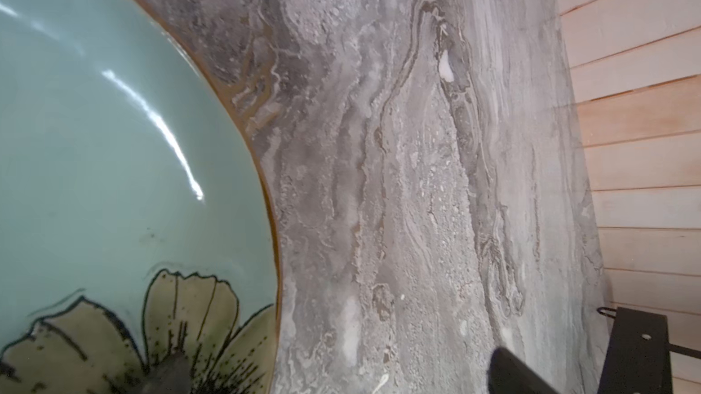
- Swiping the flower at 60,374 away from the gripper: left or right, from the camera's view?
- left
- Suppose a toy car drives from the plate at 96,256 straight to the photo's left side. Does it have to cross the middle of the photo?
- no
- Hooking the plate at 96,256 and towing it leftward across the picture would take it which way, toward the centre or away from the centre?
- away from the centre
